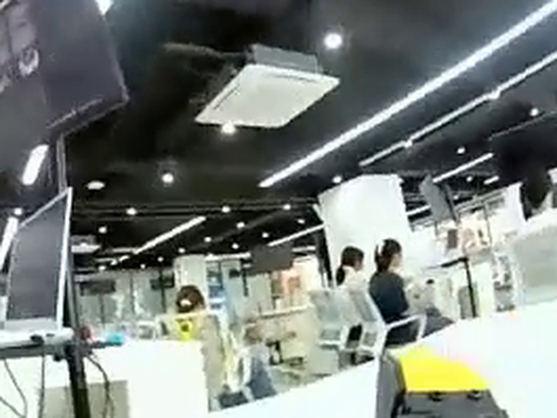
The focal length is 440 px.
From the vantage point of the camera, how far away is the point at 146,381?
6.087ft

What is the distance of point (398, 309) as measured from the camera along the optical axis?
302.6 centimetres

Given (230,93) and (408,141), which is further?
(408,141)

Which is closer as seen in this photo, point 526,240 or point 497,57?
point 526,240

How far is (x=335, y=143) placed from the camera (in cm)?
527.1

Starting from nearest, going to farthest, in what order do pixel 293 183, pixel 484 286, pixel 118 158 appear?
pixel 484 286, pixel 118 158, pixel 293 183

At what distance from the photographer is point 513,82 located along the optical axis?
484.2cm

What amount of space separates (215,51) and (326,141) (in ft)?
7.57

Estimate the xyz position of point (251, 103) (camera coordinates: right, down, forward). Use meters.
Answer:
(-0.213, -0.869, 3.607)

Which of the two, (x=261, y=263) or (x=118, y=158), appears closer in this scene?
(x=118, y=158)

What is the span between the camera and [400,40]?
3.70 metres

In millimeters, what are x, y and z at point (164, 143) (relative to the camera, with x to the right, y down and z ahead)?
(-1172, -677, 4449)

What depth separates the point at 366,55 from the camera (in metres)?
3.80

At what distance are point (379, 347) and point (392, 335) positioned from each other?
127mm

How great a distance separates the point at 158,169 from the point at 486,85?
165.32 inches

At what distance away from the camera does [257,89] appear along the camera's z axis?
133.67 inches

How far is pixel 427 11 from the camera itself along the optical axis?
11.045 ft

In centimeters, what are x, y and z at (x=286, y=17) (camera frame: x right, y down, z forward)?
(11.5, -140.8, 309.7)

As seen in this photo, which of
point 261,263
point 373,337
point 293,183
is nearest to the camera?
point 373,337

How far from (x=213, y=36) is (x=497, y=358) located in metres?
3.05

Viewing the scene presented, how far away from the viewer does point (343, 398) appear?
583 millimetres

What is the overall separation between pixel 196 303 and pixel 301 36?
7.162 ft

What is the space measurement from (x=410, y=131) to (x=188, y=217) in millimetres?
3117
